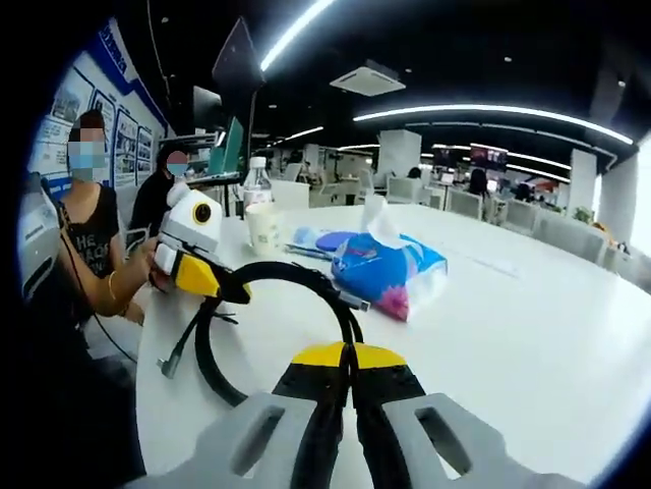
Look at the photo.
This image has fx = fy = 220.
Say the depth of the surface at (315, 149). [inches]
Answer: The surface at (315, 149) sits about 183.9 inches away.
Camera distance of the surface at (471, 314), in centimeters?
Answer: Maybe 23.9 centimeters.
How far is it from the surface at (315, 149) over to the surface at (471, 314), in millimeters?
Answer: About 5117 millimeters, straight-line.
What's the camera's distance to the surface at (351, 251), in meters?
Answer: Approximately 0.311 meters.
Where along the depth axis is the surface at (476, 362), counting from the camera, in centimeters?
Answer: The depth is 16.3 centimeters.
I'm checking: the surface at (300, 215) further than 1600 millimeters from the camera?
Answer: No
